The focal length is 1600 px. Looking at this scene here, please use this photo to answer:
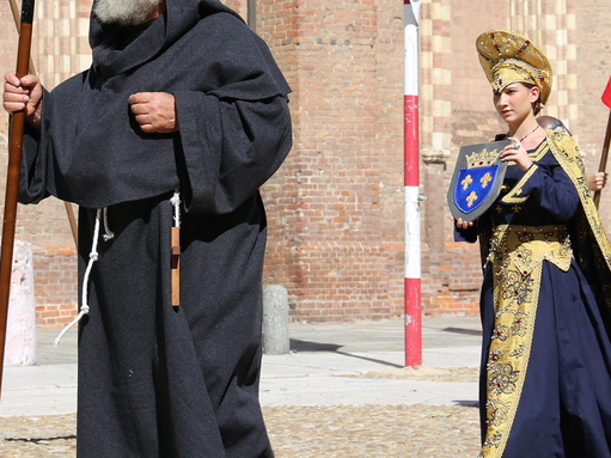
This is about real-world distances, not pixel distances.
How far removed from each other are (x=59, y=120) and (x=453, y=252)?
1746 cm

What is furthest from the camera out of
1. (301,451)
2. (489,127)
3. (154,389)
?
(489,127)

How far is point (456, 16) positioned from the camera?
22987mm

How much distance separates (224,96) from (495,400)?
2.43m

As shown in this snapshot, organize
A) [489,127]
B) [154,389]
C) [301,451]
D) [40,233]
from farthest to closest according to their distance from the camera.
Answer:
[489,127] → [40,233] → [301,451] → [154,389]

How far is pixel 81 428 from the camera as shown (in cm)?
461

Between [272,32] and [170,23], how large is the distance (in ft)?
50.0

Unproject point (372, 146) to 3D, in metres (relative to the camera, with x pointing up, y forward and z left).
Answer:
(1.05, 20.38, -0.85)

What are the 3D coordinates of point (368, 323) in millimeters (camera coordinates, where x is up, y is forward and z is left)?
(-1168, 19856, -780)

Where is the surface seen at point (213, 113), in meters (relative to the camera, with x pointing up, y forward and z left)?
(0.34, 4.63, 0.27)

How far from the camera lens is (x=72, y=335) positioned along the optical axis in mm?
18220

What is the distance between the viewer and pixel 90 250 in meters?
4.78

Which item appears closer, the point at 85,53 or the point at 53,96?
the point at 53,96

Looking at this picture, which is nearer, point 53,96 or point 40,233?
point 53,96

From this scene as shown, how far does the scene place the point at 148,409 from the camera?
15.0ft

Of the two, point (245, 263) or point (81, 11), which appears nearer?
point (245, 263)

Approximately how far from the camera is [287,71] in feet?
65.0

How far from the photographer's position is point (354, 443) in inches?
325

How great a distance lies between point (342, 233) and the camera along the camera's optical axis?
20092 mm

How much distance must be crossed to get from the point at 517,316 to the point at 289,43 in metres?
13.3

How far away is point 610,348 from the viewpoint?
263 inches

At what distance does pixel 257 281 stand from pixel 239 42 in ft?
2.36

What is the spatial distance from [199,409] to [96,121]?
0.92 meters
